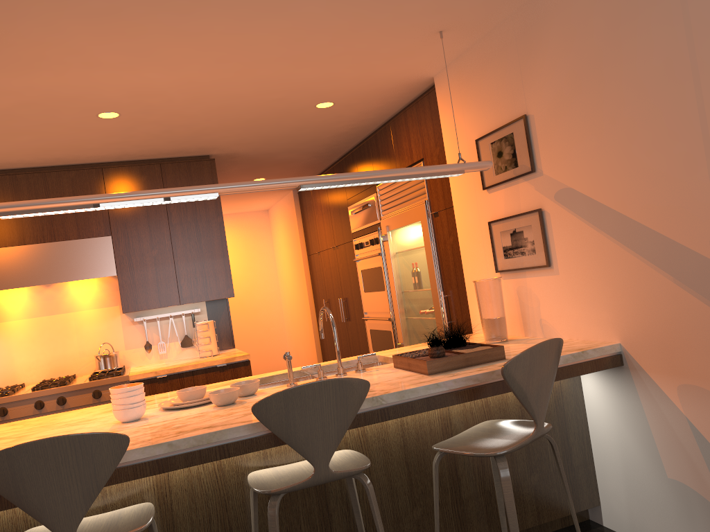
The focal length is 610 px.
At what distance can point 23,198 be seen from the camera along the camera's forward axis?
15.4 feet

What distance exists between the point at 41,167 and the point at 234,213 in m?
4.24

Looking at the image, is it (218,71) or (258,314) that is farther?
(258,314)

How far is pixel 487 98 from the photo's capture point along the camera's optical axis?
11.3 ft

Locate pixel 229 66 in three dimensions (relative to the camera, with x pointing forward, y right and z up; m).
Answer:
(3.29, -0.67, 1.07)

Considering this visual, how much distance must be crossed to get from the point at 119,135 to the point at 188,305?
5.41 feet

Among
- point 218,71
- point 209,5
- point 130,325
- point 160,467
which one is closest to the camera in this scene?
point 160,467

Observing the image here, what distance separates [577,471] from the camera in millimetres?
2963

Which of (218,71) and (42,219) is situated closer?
(218,71)

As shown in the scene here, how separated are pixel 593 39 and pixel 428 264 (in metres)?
2.11

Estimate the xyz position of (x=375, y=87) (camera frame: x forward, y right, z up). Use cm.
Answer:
(402, 13, 117)

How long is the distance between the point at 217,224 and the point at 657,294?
11.8 feet

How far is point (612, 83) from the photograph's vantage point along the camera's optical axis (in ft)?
8.43

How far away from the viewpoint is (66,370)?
4.97 metres

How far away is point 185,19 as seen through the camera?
105 inches

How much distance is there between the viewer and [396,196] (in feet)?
16.0

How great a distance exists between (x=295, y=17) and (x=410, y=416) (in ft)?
6.15

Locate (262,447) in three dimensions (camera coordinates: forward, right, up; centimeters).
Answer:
(219, -33, -64)

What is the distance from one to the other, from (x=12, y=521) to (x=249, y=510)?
33.3 inches

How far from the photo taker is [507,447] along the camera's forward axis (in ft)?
7.41

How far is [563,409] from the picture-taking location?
2.96 meters

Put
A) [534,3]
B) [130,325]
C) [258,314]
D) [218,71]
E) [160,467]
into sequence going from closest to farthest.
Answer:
[160,467]
[534,3]
[218,71]
[130,325]
[258,314]
